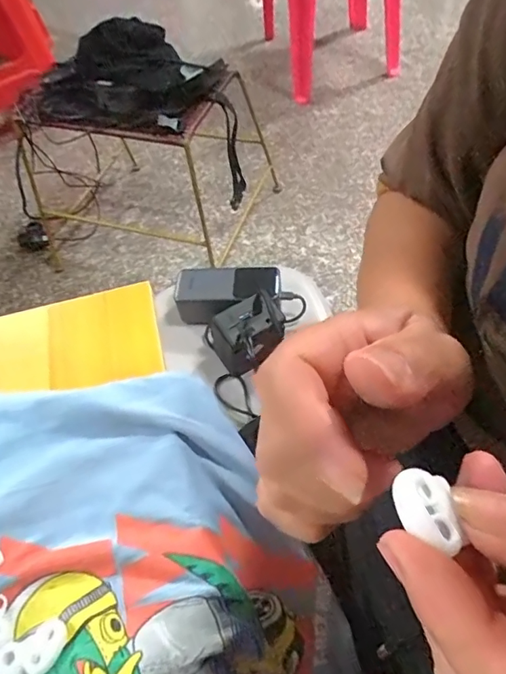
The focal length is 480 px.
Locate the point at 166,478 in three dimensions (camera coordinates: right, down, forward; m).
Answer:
(-0.047, 0.077, 0.264)

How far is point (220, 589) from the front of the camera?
23.4cm

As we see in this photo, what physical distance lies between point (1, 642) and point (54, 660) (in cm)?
2.8

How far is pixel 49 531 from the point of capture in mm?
252

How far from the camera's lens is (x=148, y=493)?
0.258 metres

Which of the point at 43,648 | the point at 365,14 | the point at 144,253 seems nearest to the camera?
the point at 43,648

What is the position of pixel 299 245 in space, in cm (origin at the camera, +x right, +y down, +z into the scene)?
(10.6, -20.8, 110.0)

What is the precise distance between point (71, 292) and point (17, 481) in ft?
2.958

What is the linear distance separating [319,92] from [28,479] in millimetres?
1527

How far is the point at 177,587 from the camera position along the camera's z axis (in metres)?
0.232

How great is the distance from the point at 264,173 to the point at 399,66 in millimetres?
742

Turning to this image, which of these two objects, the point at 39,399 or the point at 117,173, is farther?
the point at 117,173

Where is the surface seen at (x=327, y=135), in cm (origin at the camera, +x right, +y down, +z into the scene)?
(21.1, -56.6, 135.8)

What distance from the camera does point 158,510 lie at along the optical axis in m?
0.253

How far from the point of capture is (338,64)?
1.608 meters

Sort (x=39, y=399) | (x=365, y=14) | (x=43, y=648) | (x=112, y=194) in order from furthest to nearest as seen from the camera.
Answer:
(x=365, y=14), (x=112, y=194), (x=39, y=399), (x=43, y=648)

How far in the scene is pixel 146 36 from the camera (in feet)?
2.605

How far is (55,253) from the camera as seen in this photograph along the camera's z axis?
115.2 cm

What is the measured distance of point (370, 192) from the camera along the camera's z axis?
3.958 ft

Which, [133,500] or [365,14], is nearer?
[133,500]

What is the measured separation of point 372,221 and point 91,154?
48.07 inches

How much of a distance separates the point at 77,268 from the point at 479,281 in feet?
3.427

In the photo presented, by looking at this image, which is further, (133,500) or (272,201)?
(272,201)
